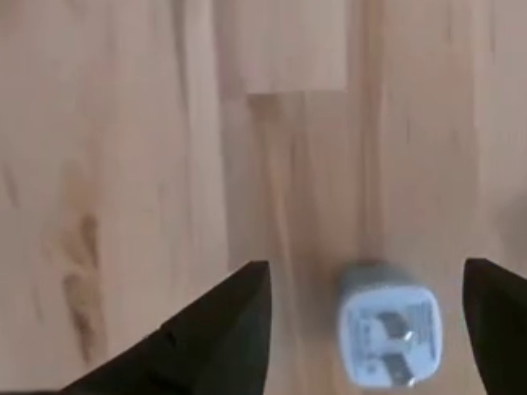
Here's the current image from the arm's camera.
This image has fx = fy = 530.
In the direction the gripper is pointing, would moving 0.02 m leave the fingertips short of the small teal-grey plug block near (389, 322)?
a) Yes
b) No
a) Yes
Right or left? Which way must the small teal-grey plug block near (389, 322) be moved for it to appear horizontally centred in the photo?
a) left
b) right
a) left
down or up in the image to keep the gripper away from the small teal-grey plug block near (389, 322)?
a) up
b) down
a) up
